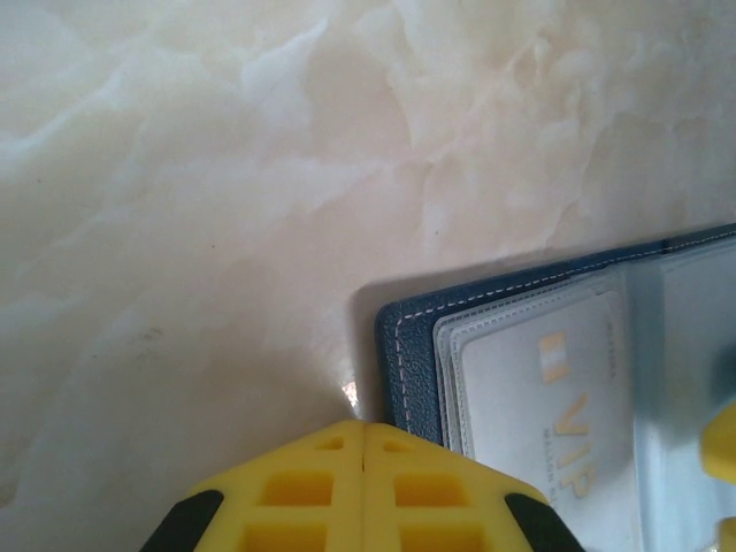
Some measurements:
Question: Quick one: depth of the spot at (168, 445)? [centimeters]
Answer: Maybe 7.8 cm.

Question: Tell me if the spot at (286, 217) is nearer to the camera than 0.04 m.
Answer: no

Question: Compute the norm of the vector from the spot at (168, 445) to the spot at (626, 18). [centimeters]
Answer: About 15.7 cm apart.

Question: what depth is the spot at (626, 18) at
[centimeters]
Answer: 12.7 cm, roughly.

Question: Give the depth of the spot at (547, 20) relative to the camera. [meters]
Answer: The camera is 0.112 m from the spot at (547, 20).

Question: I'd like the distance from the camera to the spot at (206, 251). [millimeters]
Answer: 78 mm or so.

